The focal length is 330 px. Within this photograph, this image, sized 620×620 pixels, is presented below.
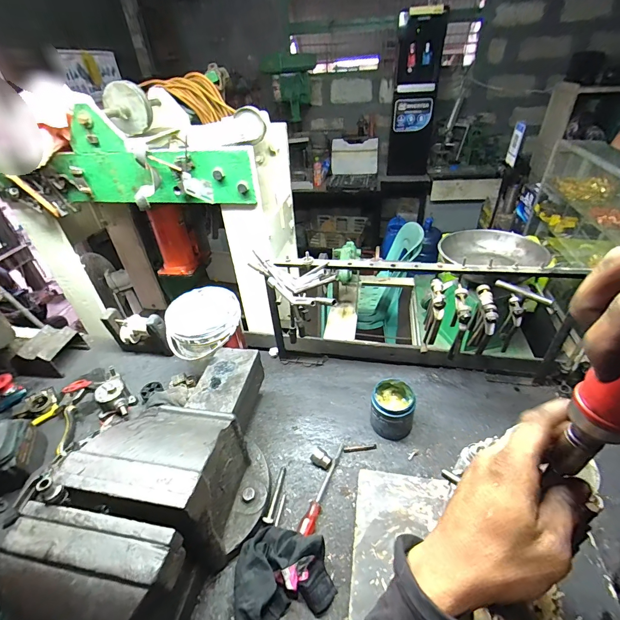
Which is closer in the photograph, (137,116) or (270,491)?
(270,491)

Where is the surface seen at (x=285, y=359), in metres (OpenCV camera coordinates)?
(-0.070, 0.141, 0.950)

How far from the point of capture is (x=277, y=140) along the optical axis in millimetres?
1008

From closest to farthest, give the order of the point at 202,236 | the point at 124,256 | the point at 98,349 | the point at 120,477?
the point at 120,477, the point at 98,349, the point at 202,236, the point at 124,256

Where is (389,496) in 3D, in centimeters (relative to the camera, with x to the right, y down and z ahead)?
(14.8, 34.8, 62.1)

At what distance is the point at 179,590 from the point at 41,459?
19.80 inches

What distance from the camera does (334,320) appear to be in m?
1.222

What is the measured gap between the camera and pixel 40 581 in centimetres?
35.8

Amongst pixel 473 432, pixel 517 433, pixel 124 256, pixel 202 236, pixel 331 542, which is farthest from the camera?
pixel 124 256

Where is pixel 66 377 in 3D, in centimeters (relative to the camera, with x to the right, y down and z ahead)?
(-69.1, 19.1, 94.6)

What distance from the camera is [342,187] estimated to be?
2678 mm

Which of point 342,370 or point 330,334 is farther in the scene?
point 330,334

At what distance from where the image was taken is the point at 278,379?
0.914m

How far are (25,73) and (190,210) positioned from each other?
6.084 ft

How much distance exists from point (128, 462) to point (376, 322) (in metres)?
1.480

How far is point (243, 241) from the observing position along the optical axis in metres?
0.915

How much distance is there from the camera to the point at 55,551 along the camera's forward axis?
366 mm

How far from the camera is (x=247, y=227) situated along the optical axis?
0.886 metres

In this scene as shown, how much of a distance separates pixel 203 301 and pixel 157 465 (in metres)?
0.482

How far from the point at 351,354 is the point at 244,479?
1.475 feet

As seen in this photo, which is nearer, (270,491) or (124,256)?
(270,491)

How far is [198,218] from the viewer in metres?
1.122

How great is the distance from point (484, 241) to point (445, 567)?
3.135 feet
